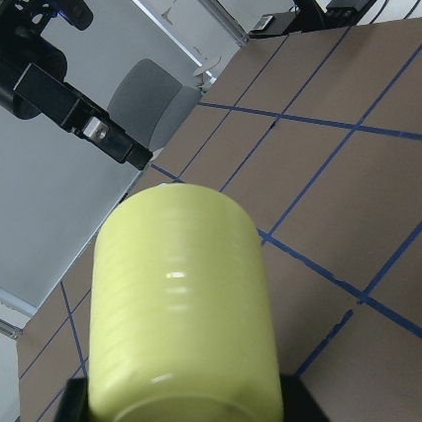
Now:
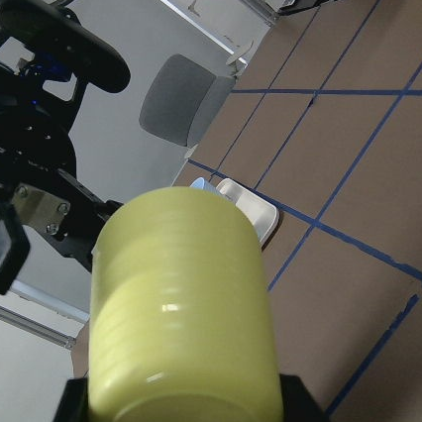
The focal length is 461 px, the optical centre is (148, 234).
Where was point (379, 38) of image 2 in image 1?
[339, 74]
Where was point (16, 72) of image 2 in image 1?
moved
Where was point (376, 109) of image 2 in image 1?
[331, 139]
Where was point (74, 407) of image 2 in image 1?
on the gripper
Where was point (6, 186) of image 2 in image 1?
moved
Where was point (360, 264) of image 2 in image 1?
[304, 279]
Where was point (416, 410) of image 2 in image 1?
[343, 410]
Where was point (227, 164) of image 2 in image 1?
[188, 173]
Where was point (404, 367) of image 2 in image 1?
[336, 372]
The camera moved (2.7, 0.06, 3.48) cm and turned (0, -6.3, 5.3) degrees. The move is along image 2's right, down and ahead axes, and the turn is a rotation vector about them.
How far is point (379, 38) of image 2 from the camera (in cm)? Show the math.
Same point in image 1: (339, 74)
Lens distortion: small
Corrected for the turn = (339, 74) rotated by (0, 6.3, -5.3) degrees = (385, 45)
Shift in y = 45 - 38 = 7 px, too small to triangulate
Estimated depth ≈ 82.8 cm
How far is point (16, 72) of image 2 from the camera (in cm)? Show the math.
Same point in image 1: it moved, so can't triangulate
Estimated depth ≈ 29.0 cm
